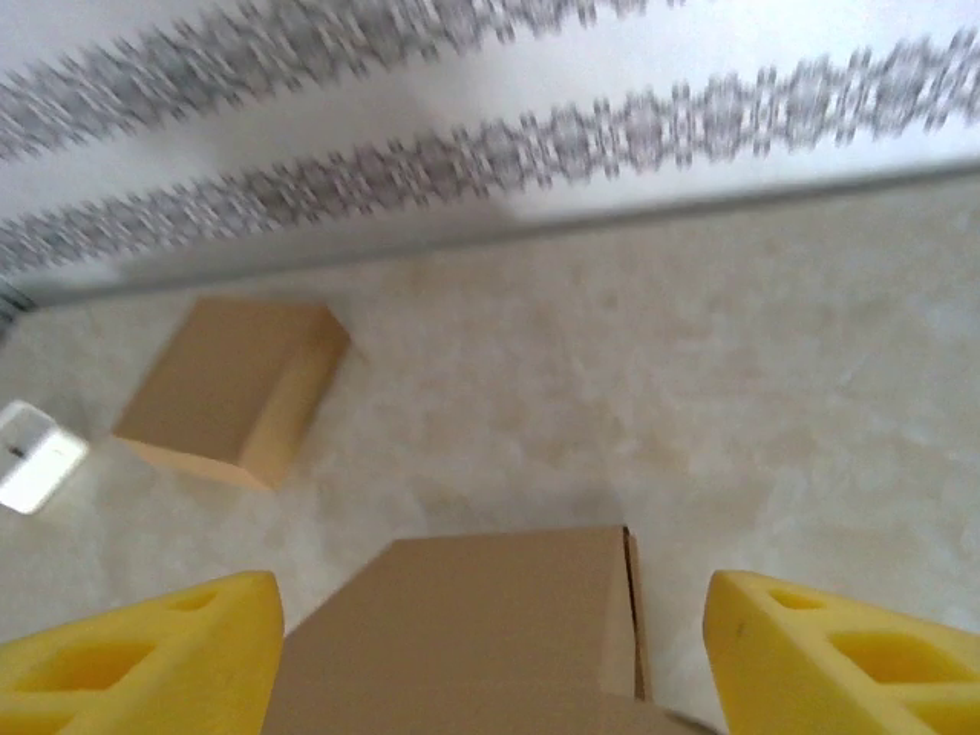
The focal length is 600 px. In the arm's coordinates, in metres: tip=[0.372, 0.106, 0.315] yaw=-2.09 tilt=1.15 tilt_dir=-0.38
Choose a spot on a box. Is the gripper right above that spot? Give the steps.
Box: at (506, 613)
Going straight down, the gripper lands: below the image
Offset right in the image: about -0.046 m
Offset up in the image: about 0.052 m
Image right, in the arm's axes = (cos(yaw), sin(yaw)) = (cos(-2.09), sin(-2.09)) = (-0.496, -0.868)
Image up, in the arm's axes = (-sin(yaw), cos(yaw)) = (0.868, -0.496)
Move = offset right * image right + offset up * image up = -0.046 * (-0.496, -0.868) + 0.052 * (0.868, -0.496) = (0.068, 0.014) m
Target = tip + move = (0.372, 0.106) + (0.068, 0.014) = (0.440, 0.120) m
Distance to move = sqrt(0.068^2 + 0.014^2) = 0.069 m
Lined up (within 0.02 m)? 0.069 >= 0.02, so no
